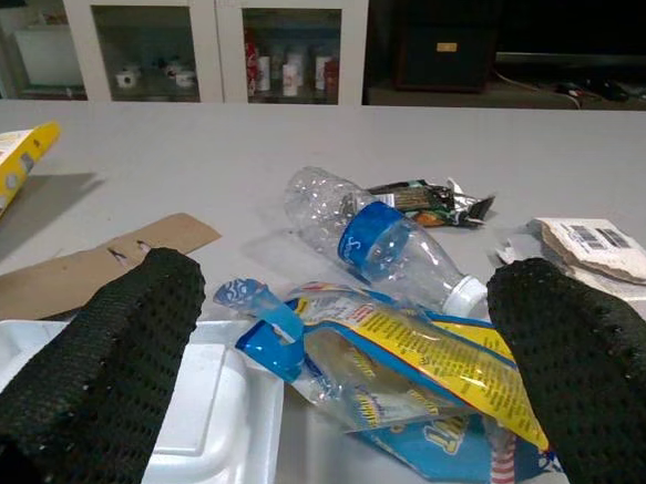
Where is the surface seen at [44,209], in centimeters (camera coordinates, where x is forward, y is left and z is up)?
(38.0, 23.8, 2.8)

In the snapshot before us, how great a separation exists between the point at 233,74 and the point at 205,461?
105.0 centimetres

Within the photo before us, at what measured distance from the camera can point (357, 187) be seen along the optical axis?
0.312m

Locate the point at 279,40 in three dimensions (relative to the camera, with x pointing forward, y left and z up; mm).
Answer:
(1083, 106, 492)

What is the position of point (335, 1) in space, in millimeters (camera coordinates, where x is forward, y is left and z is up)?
(989, -27, 536)

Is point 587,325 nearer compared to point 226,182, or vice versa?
point 587,325

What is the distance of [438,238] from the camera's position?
0.351 meters

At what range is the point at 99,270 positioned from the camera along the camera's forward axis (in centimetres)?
29.6

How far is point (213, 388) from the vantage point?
0.190 m

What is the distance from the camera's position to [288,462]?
0.639 ft

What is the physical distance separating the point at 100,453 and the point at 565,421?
7.2cm

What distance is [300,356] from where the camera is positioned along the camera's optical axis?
18.8 cm

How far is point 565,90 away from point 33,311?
4.079 ft

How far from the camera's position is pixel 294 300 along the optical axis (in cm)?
22.1

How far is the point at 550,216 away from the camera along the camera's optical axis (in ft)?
1.246

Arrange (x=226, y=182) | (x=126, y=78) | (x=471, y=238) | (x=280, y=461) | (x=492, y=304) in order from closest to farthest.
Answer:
(x=492, y=304)
(x=280, y=461)
(x=471, y=238)
(x=226, y=182)
(x=126, y=78)

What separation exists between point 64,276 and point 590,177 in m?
0.467

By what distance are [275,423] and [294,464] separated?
0.086 ft

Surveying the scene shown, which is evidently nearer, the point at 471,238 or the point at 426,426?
the point at 426,426

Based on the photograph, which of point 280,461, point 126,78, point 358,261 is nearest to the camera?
point 280,461

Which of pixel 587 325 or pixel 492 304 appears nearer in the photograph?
pixel 587 325

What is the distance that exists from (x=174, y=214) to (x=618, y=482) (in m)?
0.351

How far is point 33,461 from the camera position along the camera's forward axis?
4.9 centimetres
